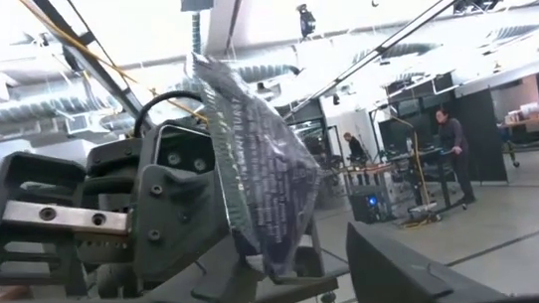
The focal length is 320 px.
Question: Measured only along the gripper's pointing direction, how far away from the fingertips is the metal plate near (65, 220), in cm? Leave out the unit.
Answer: 3.4

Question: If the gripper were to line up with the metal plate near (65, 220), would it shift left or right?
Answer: left

